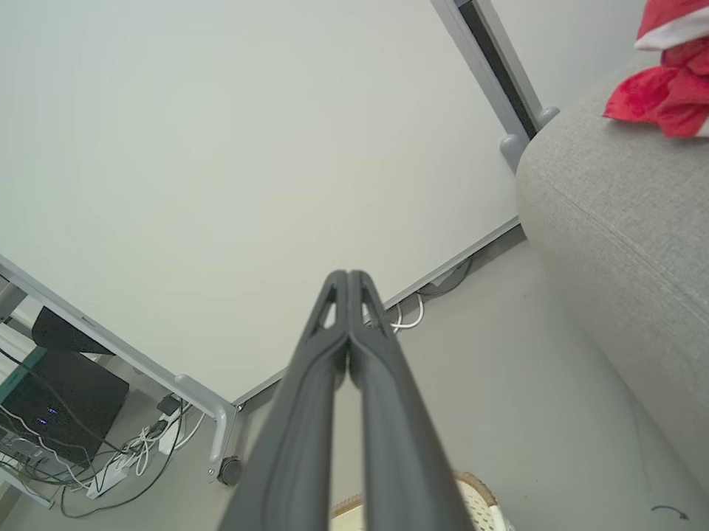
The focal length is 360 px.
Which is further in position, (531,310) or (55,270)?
(55,270)

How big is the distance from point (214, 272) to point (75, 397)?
162.9 centimetres

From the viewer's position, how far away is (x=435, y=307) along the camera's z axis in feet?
2.801

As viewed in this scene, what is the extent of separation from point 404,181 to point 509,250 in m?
0.307

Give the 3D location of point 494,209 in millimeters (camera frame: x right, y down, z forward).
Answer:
(288, -115, 748)

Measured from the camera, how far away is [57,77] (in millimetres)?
574

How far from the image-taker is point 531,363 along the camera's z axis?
60.5 cm

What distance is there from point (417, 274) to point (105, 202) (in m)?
0.656

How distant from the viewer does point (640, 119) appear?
0.271 m

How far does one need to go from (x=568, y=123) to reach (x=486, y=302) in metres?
0.454

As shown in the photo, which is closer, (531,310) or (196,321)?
(531,310)

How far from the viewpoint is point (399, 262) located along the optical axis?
79.9 cm

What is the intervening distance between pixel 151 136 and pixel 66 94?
146 mm

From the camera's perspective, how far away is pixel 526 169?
1.365ft

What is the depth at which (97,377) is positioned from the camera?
1954 mm

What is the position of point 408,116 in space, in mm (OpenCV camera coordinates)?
(96, -267, 644)

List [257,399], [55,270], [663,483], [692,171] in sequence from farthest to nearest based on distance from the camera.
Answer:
[257,399] → [55,270] → [663,483] → [692,171]

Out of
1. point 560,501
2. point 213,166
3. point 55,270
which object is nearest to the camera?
point 560,501

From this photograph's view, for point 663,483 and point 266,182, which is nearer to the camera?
point 663,483

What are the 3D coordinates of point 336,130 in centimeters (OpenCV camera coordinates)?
(-3.4, -24.3, 65.0)

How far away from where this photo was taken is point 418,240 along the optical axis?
0.776 meters

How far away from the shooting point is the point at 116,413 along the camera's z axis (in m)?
1.926

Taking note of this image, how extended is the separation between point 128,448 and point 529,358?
1526 mm
